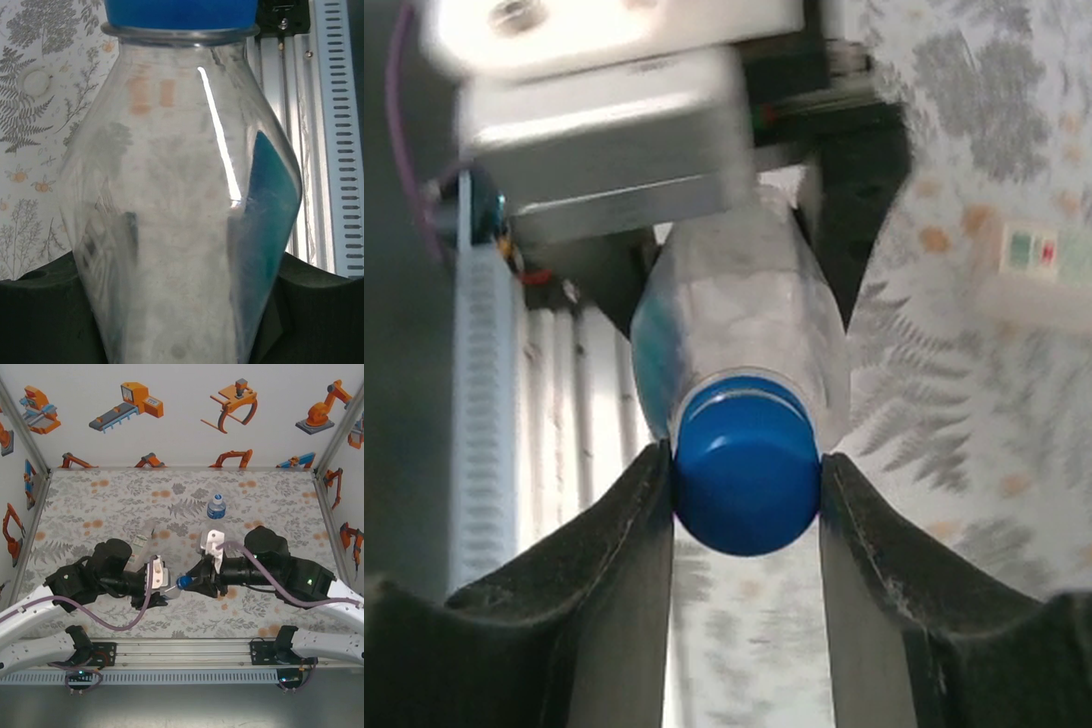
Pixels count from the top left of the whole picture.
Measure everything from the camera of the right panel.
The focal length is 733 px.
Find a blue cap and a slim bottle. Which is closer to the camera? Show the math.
Blue cap: at (747, 470), depth: about 12.8 cm
Slim bottle: at (1091, 269), depth: about 44.9 cm
Compare the depths: 12.8 < 44.9
Closer to the camera: blue cap
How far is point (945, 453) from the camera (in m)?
0.470
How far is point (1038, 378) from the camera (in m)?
0.488
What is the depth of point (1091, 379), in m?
0.487
